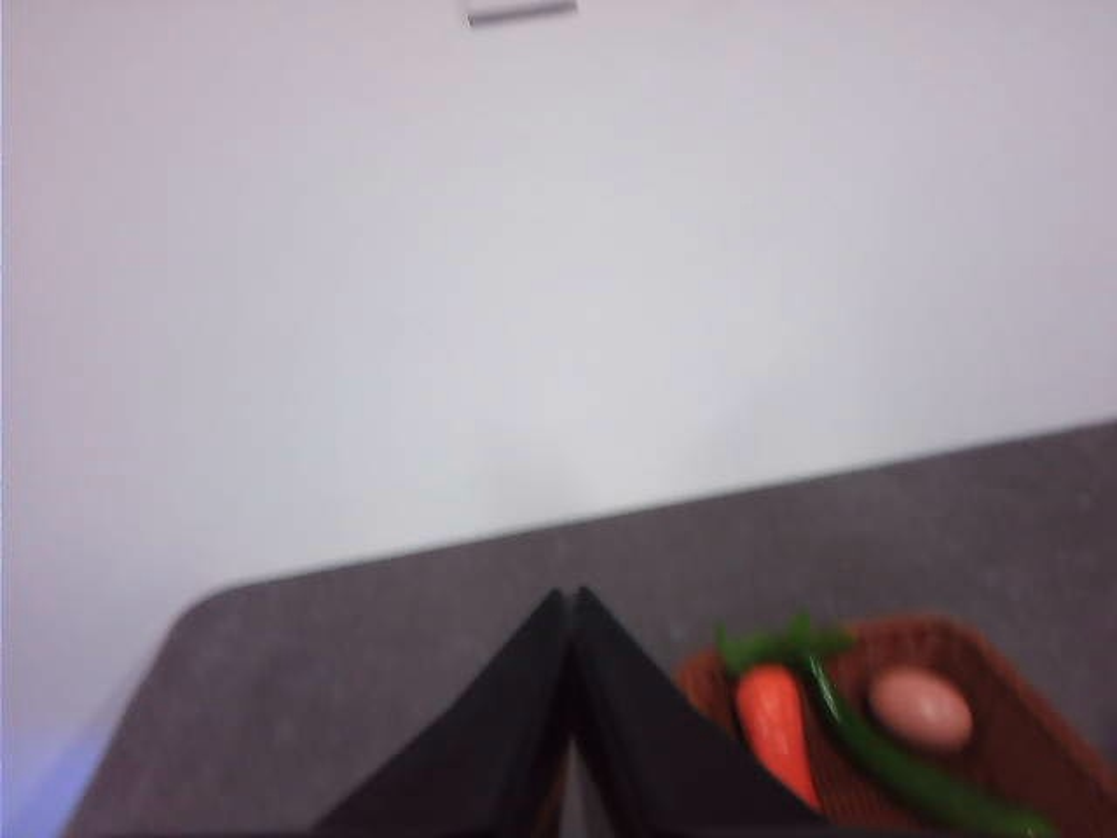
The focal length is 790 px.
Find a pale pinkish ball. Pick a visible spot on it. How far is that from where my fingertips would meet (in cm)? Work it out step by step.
Where the fingertips would meet: pixel (578, 610), depth ≈ 12.3 cm
Pale pinkish ball: pixel (920, 707), depth ≈ 47.2 cm
Ahead = object depth − fingertip depth = 47.2 − 12.3 = 34.9 cm
Right of the fingertips ≈ 20.6 cm
Down from the fingertips ≈ 14.1 cm
Distance = √(ahead² + right² + down²) = √(34.9² + 20.6² + 14.1²) = 42.9 cm
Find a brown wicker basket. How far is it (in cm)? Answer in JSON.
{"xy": [1013, 700], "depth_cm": 45.6}
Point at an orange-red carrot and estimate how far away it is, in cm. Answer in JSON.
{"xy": [772, 723], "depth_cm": 45.7}
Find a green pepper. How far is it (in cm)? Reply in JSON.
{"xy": [908, 776], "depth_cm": 44.4}
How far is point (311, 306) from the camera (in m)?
0.700
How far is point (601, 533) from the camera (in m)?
0.794
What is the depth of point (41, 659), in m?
0.784
